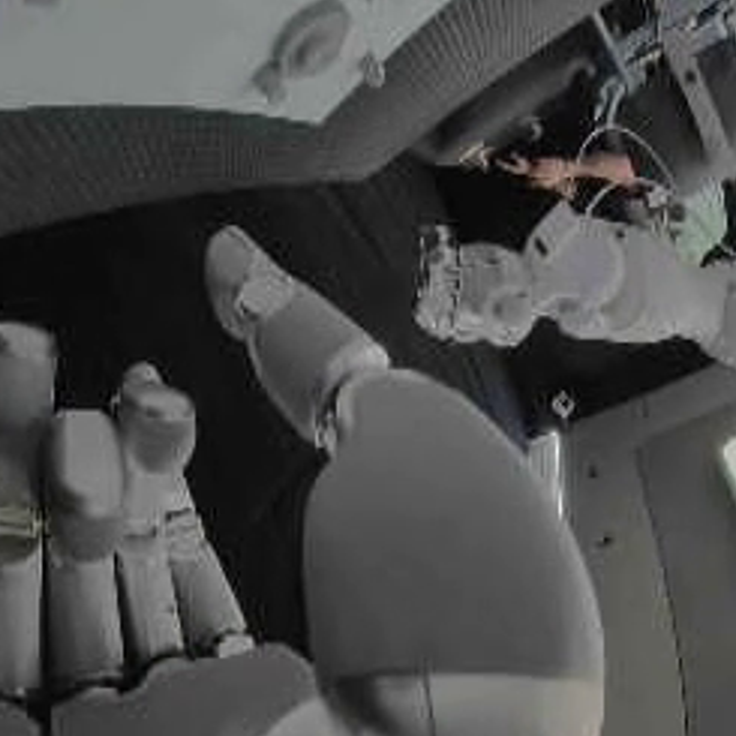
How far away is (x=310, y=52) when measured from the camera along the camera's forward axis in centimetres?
25.8

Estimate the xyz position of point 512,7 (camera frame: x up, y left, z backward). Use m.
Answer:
(0.359, -0.203, -0.443)

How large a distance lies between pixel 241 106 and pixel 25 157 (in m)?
0.18

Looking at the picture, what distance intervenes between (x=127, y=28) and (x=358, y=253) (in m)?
1.50

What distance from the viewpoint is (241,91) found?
11.07 inches

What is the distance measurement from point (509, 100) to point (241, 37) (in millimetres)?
1439

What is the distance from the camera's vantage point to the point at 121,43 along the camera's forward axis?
0.519 ft

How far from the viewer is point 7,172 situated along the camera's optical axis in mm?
160

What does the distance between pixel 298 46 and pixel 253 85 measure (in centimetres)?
5.1

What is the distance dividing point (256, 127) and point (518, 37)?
46.8cm

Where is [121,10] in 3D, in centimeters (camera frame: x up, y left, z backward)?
(14.1, 10.4, -14.1)

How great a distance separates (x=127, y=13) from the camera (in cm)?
14.5

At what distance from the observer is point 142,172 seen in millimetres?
282

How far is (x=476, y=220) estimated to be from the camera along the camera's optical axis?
3232 mm

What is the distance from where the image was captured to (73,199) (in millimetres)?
238

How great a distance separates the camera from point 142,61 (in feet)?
0.59

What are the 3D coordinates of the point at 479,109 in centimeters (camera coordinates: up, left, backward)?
(76.8, -44.9, -144.0)

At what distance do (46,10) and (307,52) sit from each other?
18.1 cm
